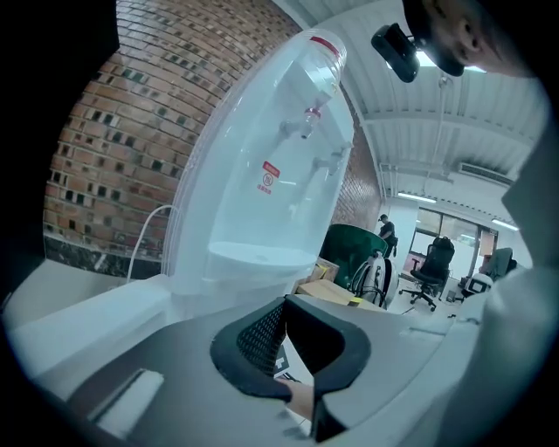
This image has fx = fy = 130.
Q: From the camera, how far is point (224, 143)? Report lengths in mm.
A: 103 mm from the camera.
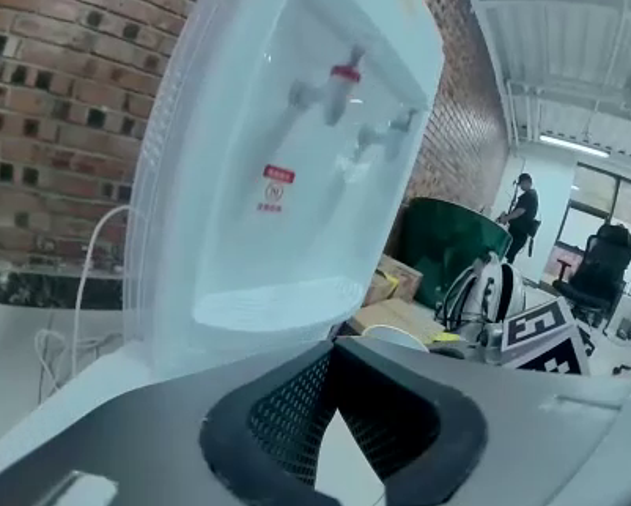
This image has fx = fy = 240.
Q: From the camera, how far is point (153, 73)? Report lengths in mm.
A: 432 mm from the camera.
